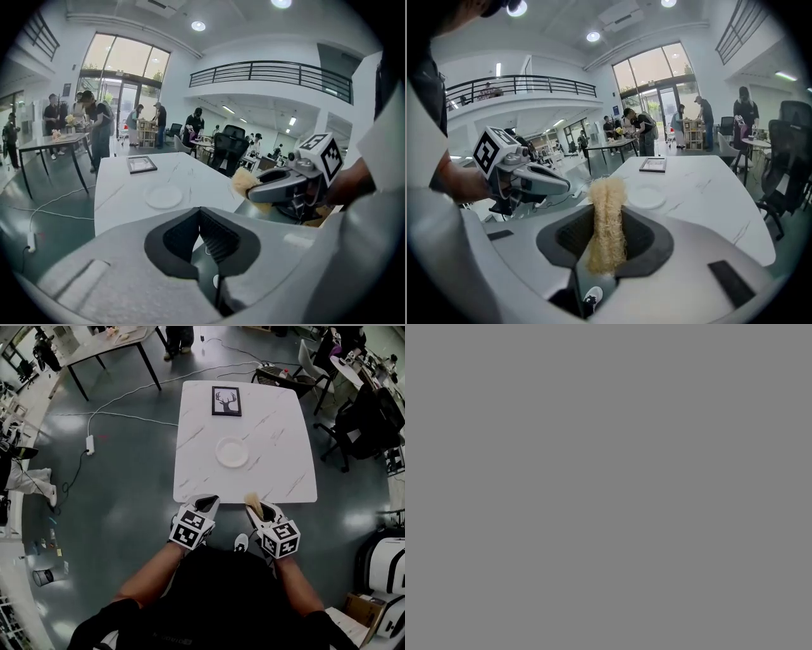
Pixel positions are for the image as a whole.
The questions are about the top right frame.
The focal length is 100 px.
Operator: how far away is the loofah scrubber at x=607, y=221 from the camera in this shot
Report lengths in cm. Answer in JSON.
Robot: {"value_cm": 8.8}
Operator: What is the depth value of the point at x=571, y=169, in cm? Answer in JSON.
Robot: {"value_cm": 358.7}
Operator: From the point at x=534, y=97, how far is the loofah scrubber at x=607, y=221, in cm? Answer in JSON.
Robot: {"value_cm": 382.9}
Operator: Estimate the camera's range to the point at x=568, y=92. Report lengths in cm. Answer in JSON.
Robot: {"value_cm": 332.4}
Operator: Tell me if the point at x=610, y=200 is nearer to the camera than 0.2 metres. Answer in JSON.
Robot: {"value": true}
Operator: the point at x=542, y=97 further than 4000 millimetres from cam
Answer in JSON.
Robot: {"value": false}
